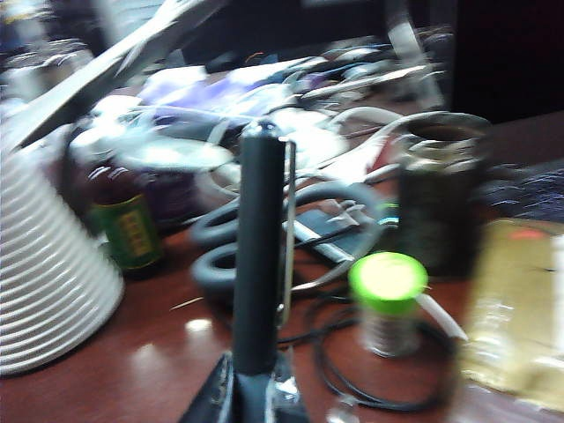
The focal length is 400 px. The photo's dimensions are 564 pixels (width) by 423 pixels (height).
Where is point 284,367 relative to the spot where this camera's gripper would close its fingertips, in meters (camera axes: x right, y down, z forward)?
(0.008, -0.002, -0.007)

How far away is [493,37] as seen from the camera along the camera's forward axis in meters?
0.372

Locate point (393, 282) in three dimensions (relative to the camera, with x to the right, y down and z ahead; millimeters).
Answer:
(83, 57, 314)

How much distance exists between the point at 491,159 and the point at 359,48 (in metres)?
0.867

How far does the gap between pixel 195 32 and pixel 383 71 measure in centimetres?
54.6

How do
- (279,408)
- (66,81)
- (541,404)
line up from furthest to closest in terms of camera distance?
1. (66,81)
2. (541,404)
3. (279,408)

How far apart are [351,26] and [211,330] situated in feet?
2.495

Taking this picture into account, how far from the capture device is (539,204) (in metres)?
0.481

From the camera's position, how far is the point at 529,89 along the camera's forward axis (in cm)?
40.7

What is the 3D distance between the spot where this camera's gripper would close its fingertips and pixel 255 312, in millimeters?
15

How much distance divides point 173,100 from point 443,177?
26.22 inches

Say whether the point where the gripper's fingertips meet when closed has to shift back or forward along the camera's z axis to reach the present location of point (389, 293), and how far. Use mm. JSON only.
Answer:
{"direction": "forward", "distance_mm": 210}

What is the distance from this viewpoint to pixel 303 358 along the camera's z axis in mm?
358

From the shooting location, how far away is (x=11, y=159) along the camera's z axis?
367mm

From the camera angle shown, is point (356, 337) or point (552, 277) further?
point (356, 337)

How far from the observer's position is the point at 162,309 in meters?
0.432

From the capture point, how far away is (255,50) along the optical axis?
943 millimetres

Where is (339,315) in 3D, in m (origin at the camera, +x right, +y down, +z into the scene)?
(0.052, 0.103, 0.396)

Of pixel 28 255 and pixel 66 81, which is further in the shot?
pixel 66 81

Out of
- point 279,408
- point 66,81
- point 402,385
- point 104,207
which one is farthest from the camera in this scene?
point 66,81

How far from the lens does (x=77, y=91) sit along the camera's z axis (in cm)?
47.9

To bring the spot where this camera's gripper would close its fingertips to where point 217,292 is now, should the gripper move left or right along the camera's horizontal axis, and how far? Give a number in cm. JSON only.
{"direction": "left", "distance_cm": 6.0}

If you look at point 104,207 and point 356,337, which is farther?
point 104,207

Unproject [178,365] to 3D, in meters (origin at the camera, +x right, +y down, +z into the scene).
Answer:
(-0.099, 0.141, 0.367)

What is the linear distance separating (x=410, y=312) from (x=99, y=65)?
452mm

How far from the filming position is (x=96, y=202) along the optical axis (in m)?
0.429

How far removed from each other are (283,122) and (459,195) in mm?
417
